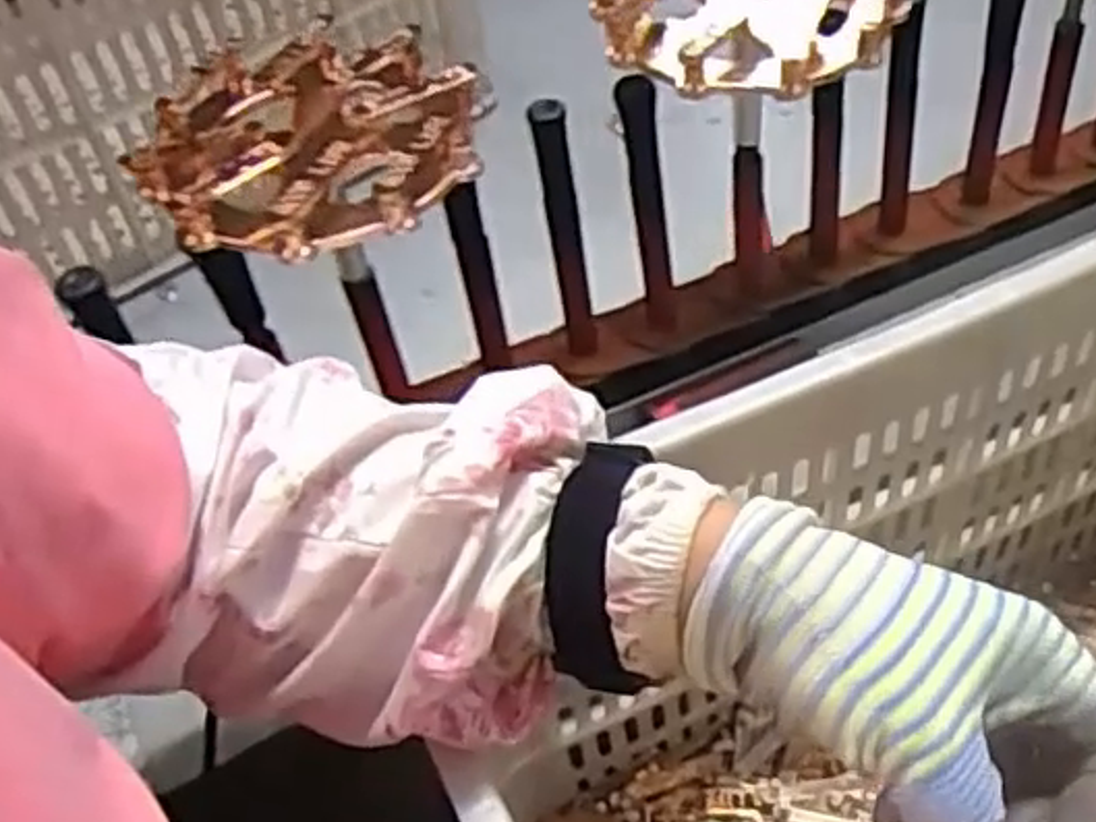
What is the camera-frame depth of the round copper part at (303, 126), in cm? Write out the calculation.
Opposite edges: (133, 186), (485, 85)
Real size across the view ≈ 15.0 cm
Apparent size = √((485 - 133)² + (186 - 85)²) = 366 px
Focal length ≈ 1190 px
Distance from the camera = focal length · real size / apparent size = 1190 · 15.0 / 366 = 48.8 cm
